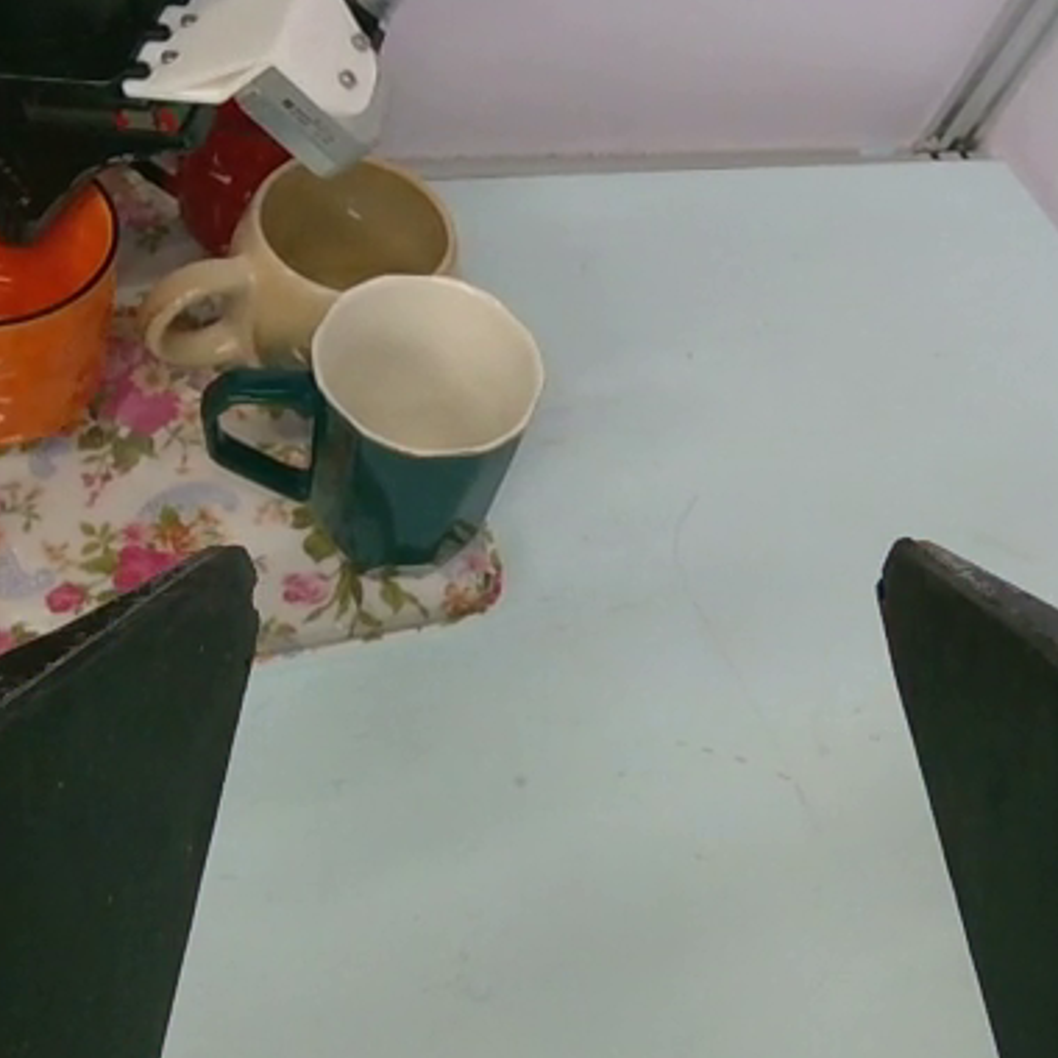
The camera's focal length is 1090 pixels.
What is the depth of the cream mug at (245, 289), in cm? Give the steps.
True span ~ 13.4 cm
Endpoints: (147, 346), (425, 186)
Span in pixels = sqrt((425 - 147)**2 + (346 - 186)**2) = 321 px
Distance from the camera = focal length * true span / span in pixels = 1090 * 13.4 / 321 = 45.5 cm
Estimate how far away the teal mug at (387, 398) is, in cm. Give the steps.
True span ~ 10.4 cm
Endpoints: (309, 504), (470, 287)
Span in pixels = sqrt((470 - 309)**2 + (504 - 287)**2) = 270 px
Distance from the camera = focal length * true span / span in pixels = 1090 * 10.4 / 270 = 42.0 cm
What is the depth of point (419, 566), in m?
0.465
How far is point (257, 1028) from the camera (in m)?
0.354
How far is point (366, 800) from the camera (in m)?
0.406
